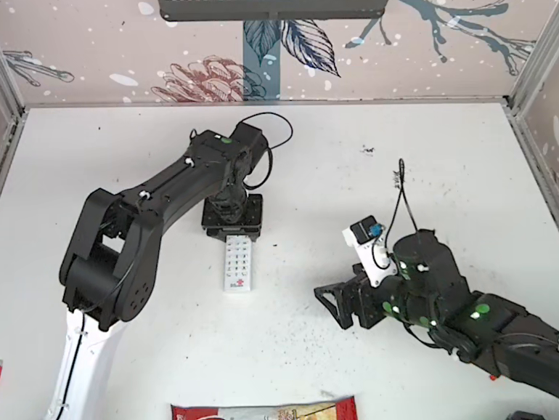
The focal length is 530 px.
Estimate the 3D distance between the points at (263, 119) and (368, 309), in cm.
34.4
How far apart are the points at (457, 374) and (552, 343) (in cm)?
35.0
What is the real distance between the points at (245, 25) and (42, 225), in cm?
59.2
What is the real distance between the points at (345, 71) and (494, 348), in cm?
77.7
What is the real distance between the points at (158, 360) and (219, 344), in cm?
10.3
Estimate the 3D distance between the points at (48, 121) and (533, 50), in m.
1.13
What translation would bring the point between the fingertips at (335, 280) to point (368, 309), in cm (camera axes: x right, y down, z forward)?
2.8, 1.6, -10.4
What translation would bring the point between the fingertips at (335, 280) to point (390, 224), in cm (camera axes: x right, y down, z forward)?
6.0, -10.4, -10.2
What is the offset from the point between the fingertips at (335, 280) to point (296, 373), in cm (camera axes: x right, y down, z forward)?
-6.0, 15.3, 1.1
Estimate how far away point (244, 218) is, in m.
0.89
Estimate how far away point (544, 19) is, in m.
1.11
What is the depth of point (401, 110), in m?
1.27
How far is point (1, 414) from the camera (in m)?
0.82
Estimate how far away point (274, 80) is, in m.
1.25
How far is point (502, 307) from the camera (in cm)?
61.5
